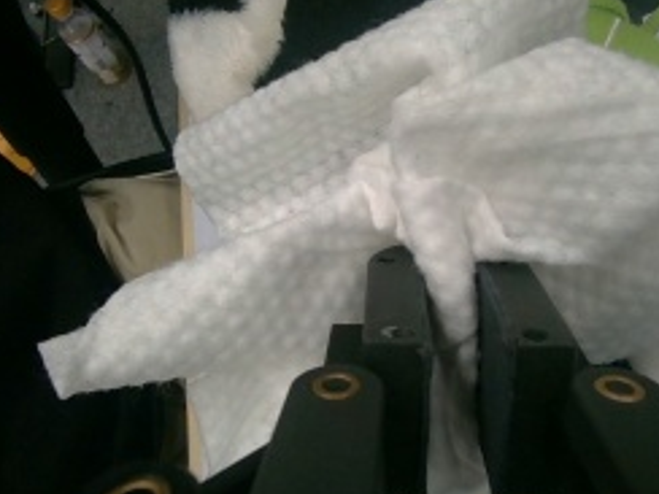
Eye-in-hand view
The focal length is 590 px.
Taking depth into account, the spot at pixel (268, 452) and the spot at pixel (355, 314) are 5 cm apart.
For the spot at pixel (163, 427) versus the spot at pixel (147, 317), the deeper object is the spot at pixel (163, 427).
Between the spot at pixel (268, 452) and the spot at pixel (446, 103), the nearer to the camera turns out to be the spot at pixel (268, 452).
The distance between the lens and the spot at pixel (446, 473) is 9 cm.
The camera sees the spot at pixel (128, 17) at a depth of 134 cm.
